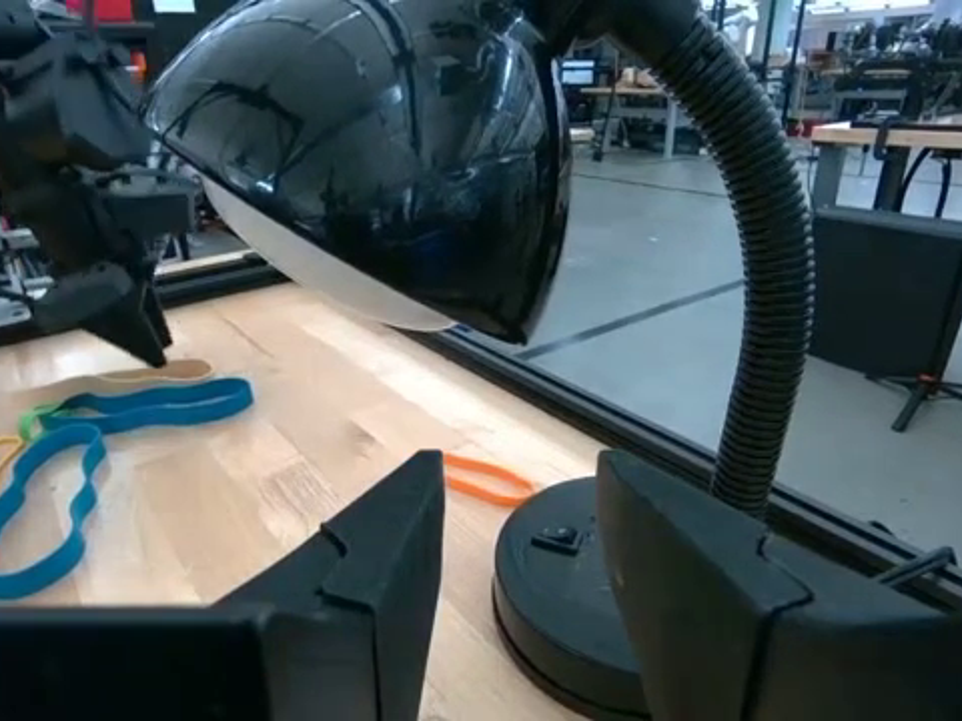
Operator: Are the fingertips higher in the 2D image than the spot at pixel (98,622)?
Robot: Yes.
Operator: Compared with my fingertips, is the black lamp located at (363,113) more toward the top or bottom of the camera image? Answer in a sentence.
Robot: The black lamp located at (363,113) is nearer the top of the camera image than the fingertips.
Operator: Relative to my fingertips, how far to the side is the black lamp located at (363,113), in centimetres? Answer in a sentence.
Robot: To line the gripper up with the black lamp located at (363,113), it needs to move 3.4 cm left.
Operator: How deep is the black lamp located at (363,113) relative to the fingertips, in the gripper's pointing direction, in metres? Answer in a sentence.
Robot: Projected onto the approach axis, the distance from the fingertips to the black lamp located at (363,113) comes to 0.079 m.
